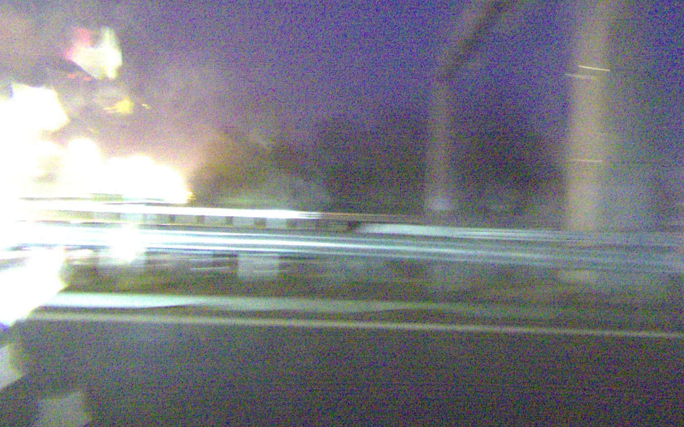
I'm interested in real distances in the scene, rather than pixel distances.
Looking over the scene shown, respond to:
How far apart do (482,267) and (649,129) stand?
307cm

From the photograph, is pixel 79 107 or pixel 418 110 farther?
pixel 418 110

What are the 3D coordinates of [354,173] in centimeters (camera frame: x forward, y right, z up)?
(3883, 101, 314)

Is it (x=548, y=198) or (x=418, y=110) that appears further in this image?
(x=548, y=198)

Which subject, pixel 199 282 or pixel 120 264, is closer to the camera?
pixel 199 282

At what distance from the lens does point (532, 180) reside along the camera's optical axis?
91.0ft

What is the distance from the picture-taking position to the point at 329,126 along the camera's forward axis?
5783 centimetres

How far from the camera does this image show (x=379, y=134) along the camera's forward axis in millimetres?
35452

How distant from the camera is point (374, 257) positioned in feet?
21.8

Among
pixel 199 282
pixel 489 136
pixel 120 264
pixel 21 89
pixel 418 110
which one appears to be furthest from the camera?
pixel 489 136

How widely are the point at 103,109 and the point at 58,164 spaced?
3.53 metres

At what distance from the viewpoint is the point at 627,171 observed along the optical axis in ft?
22.1

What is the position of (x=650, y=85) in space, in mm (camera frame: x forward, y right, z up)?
(6642, 4370, 1735)

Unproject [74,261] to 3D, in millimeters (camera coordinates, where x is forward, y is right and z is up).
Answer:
(7692, -4200, -726)

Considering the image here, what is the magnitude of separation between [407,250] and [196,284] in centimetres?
286

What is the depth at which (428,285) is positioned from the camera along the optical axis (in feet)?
22.0

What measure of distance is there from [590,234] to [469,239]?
1.62m

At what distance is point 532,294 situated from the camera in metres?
6.15

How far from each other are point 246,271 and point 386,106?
30.9 metres

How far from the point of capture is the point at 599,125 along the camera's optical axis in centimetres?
672

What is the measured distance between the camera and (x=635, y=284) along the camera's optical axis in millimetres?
6707

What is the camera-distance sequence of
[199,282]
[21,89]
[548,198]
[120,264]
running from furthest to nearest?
[548,198]
[21,89]
[120,264]
[199,282]

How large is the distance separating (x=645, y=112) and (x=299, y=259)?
5.34 metres
